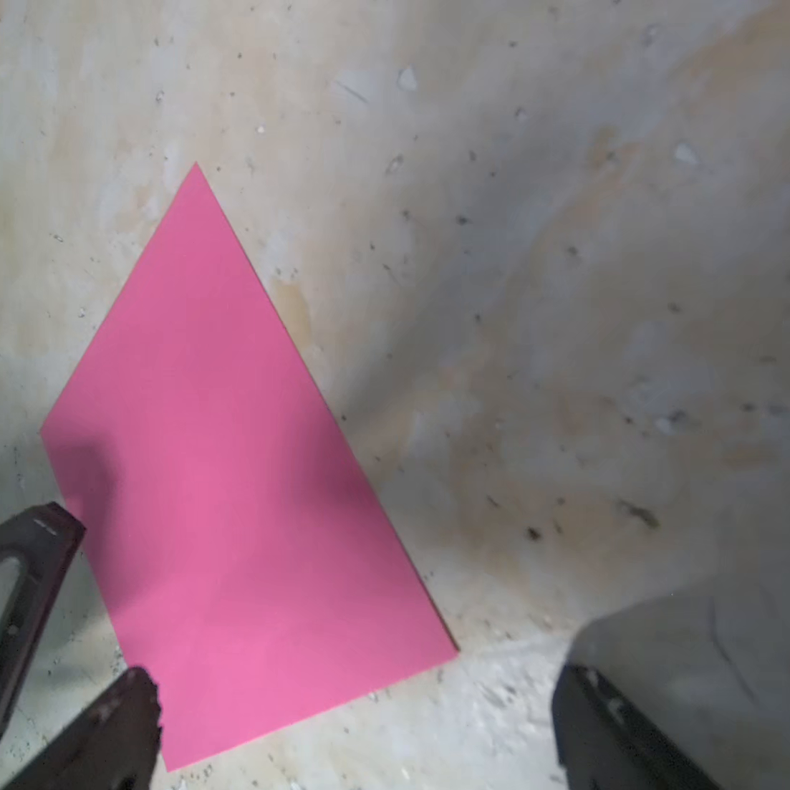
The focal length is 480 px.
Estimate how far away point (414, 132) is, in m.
0.10
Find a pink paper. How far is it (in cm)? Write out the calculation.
Position in the image: (268, 604)
Opposite edges: (107, 317), (314, 714)
Apparent size = √((314 - 107)² + (714 - 317)²) = 448 px
Real size ≈ 14.4 cm
Depth = focal length × real size / apparent size = 480 × 14.4 / 448 = 15.4 cm
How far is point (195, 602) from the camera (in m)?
0.17
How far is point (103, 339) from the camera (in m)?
0.18
